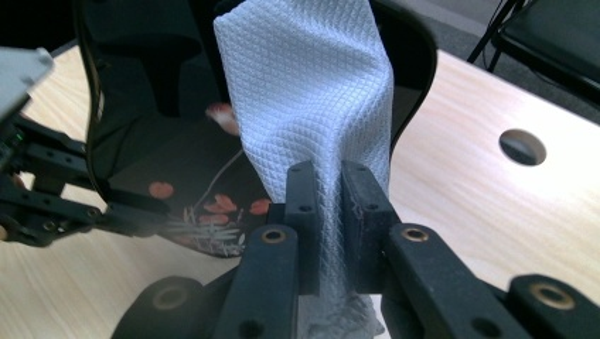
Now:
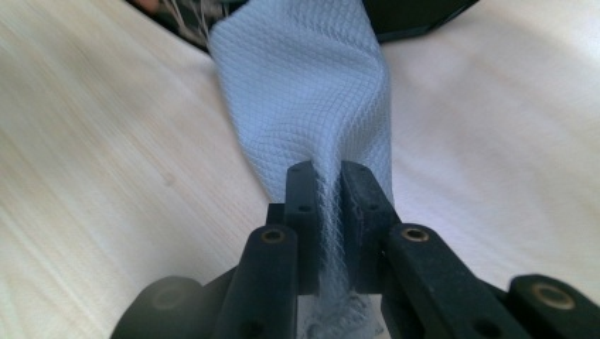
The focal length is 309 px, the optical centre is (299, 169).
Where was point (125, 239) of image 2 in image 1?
out of view
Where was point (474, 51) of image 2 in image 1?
hidden
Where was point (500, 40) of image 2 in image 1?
hidden
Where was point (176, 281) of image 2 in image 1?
on the gripper
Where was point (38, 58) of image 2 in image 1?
[109, 249]
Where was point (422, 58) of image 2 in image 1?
hidden
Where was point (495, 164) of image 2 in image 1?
hidden
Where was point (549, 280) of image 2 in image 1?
on the gripper
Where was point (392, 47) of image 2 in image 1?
hidden
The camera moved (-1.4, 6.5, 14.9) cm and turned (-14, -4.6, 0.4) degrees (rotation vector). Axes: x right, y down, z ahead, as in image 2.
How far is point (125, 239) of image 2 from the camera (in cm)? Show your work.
In image 1: out of view, so can't triangulate
Depth by eye: about 13.7 cm
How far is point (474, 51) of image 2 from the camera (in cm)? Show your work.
In image 1: hidden, so can't triangulate
Depth by eye: about 14.6 cm
